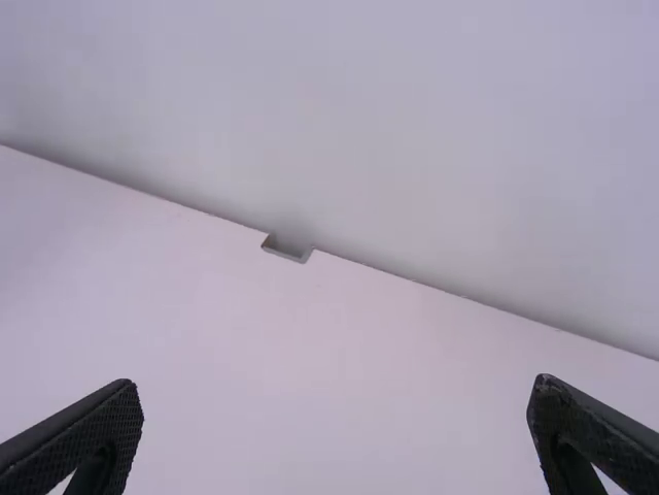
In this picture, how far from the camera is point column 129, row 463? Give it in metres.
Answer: Approximately 0.091 m.
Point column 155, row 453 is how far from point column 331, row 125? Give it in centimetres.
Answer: Roughly 35.7 cm.
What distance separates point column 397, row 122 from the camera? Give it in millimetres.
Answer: Approximately 405 mm.
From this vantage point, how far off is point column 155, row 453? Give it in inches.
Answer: The depth is 13.6 in.
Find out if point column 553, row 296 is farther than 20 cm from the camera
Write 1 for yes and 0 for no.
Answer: 1
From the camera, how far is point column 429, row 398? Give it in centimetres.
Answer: I'd estimate 40.1 cm.
